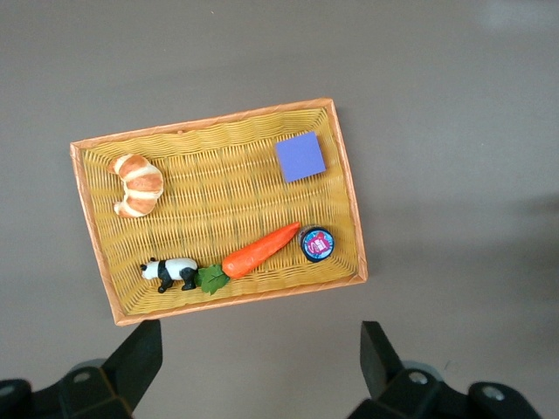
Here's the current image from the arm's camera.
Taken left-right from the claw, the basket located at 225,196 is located three inches to the left.
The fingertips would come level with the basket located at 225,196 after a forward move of sixteen inches.
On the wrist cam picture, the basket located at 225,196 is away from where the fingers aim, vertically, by two inches up.
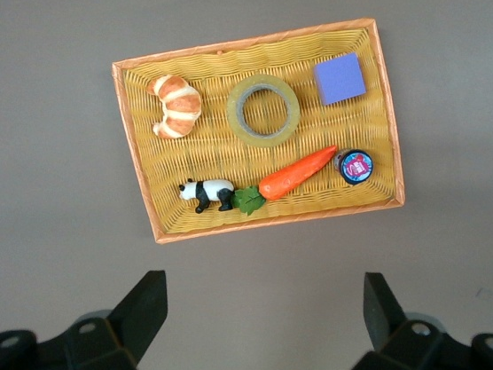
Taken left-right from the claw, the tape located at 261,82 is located one inch to the left.
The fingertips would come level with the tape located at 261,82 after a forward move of fourteen inches.
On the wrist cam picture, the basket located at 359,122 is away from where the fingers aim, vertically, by four inches up.
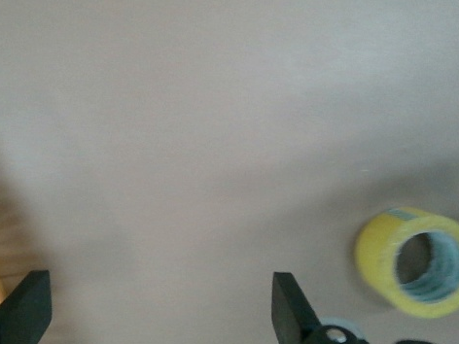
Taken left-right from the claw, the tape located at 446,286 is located twelve inches to the right.
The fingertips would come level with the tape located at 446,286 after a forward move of nine inches.
